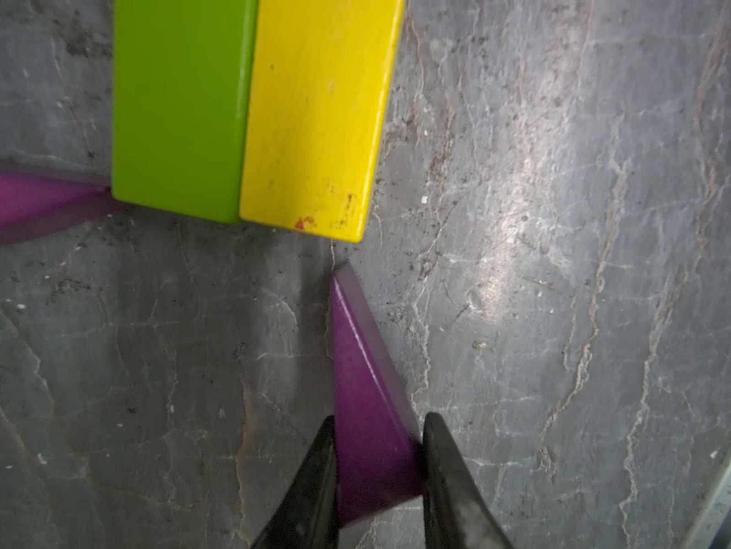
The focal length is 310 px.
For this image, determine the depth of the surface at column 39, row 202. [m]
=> Its depth is about 0.075 m.
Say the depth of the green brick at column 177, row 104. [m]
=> Around 0.066 m.
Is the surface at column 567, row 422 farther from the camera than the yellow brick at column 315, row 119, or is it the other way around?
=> That's the surface at column 567, row 422.
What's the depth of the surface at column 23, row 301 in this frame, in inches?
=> 4.5 in, roughly.
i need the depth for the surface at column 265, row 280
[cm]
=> Looks like 10.6 cm.
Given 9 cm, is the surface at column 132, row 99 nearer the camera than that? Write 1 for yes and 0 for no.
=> 1
